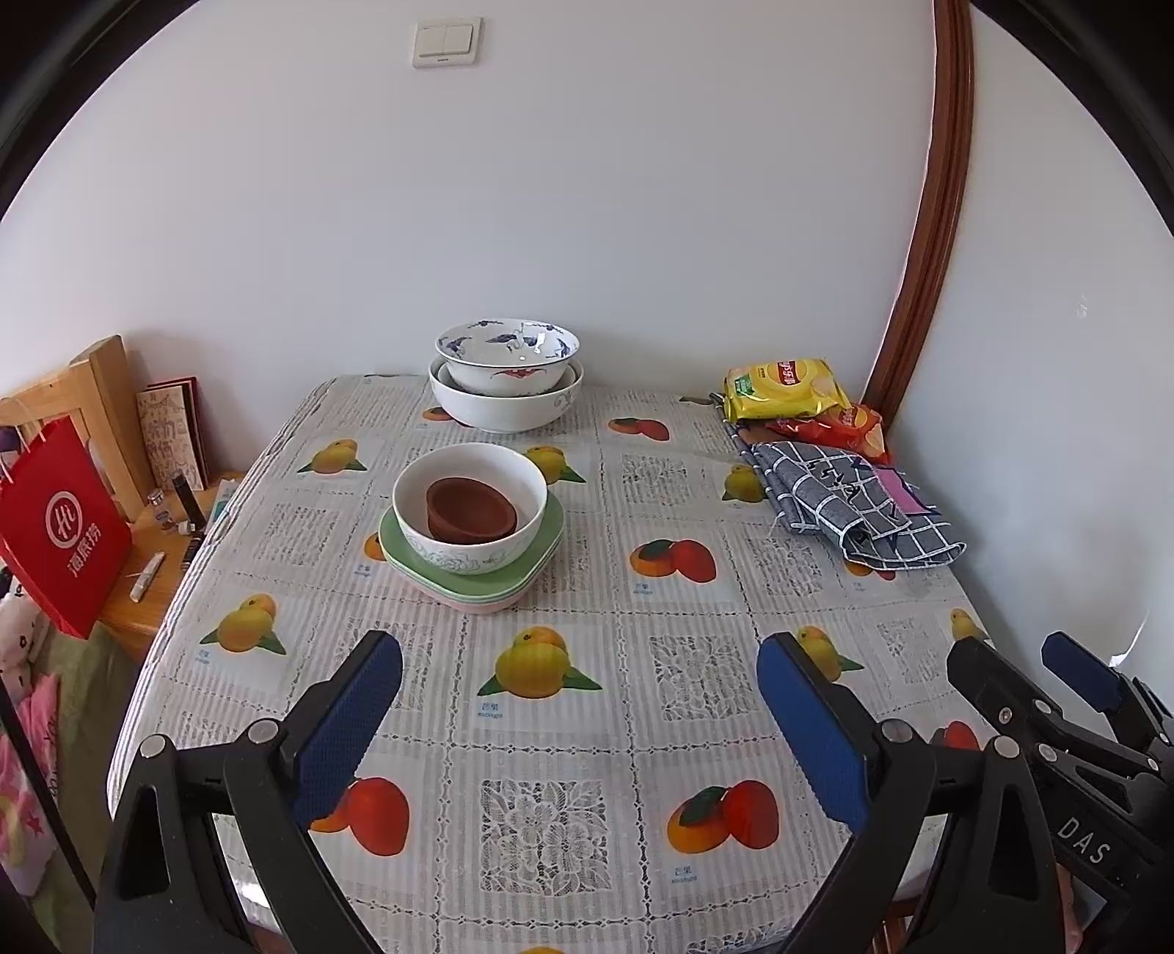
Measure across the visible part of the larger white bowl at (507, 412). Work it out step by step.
Real span ≈ 16.8 cm
Edges: (434, 395), (576, 397)
Span in pixels = sqrt((576 - 434)^2 + (397 - 395)^2) = 142 px
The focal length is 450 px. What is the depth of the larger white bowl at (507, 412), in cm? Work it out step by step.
Distance = focal length * real span / span in pixels = 450 * 16.8 / 142 = 53.2 cm
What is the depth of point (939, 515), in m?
0.465
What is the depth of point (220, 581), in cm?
31.9
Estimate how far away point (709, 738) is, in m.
0.286
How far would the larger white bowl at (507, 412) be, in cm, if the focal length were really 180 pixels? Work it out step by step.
Distance = focal length * real span / span in pixels = 180 * 16.8 / 142 = 21.3 cm
